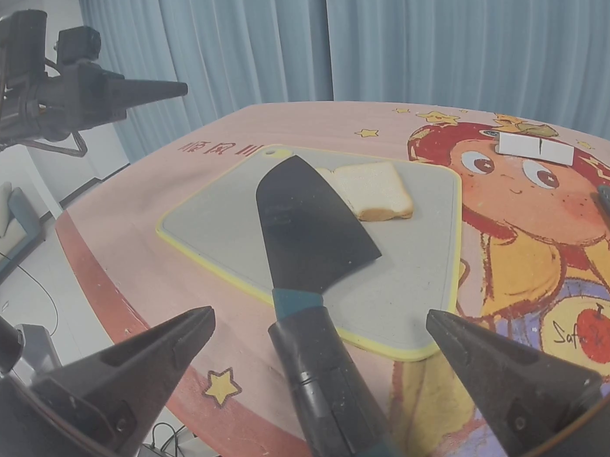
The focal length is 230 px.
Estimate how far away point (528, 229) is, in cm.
14.5
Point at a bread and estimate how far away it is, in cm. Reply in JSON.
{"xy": [373, 190], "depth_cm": 18.7}
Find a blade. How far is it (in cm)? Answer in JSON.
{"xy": [315, 241], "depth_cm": 15.1}
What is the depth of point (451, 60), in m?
0.750
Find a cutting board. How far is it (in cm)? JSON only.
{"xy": [379, 306], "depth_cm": 11.5}
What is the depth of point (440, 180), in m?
0.208
